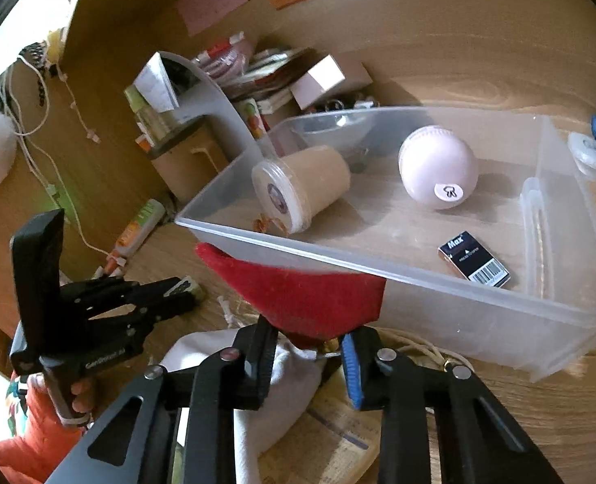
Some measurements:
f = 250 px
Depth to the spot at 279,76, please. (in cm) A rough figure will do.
24
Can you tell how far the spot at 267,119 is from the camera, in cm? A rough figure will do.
27
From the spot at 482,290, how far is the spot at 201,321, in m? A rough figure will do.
0.20
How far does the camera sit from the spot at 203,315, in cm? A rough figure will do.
20
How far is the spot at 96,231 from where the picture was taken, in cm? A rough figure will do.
32
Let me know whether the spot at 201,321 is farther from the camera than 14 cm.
Yes
